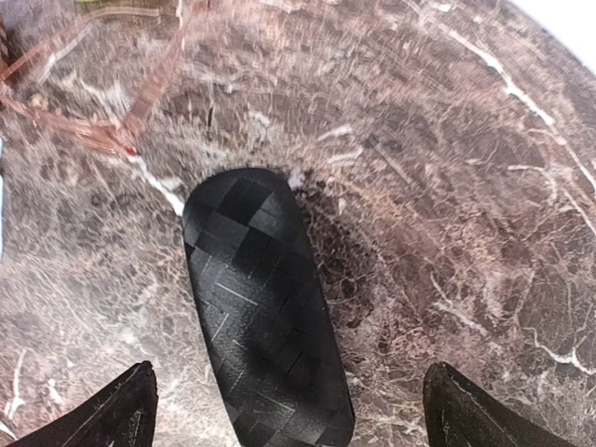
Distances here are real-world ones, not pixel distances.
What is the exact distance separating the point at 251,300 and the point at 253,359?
2.7 cm

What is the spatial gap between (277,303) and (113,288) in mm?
108

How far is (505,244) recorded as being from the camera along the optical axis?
7.32 inches

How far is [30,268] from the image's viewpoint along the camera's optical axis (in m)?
0.169

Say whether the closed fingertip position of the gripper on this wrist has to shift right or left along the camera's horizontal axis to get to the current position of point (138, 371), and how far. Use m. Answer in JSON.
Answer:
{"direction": "left", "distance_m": 0.048}

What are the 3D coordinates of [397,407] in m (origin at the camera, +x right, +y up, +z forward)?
(0.066, -0.111, 0.165)

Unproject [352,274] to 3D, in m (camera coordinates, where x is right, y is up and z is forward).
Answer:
(0.036, -0.029, 0.179)

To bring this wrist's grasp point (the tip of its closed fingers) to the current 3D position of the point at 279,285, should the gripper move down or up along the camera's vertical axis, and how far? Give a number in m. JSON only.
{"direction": "up", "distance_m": 0.025}

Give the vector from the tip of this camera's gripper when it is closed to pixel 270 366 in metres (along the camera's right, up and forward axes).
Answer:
(-0.009, -0.011, 0.038)

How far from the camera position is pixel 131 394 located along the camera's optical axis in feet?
0.256

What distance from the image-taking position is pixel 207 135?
0.623 feet

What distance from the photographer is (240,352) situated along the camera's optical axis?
0.135m

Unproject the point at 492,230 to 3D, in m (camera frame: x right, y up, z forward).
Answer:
(0.138, -0.004, 0.187)

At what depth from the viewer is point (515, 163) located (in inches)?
7.78

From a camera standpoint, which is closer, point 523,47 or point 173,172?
point 173,172

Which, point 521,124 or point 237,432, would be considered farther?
point 521,124

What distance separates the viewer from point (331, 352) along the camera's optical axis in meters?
0.136

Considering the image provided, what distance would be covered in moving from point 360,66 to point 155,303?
206 millimetres

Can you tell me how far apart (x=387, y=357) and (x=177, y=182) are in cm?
16.3

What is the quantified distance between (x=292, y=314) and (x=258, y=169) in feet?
0.234

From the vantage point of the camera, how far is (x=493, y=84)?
210mm

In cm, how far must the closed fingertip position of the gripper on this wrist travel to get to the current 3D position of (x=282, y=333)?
4.0

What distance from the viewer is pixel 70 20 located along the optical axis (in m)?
0.208

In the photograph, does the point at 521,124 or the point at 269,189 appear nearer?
the point at 269,189

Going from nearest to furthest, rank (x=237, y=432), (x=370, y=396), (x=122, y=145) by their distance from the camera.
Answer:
(x=237, y=432) → (x=370, y=396) → (x=122, y=145)

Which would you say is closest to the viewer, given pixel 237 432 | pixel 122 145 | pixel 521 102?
pixel 237 432

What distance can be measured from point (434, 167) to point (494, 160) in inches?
2.15
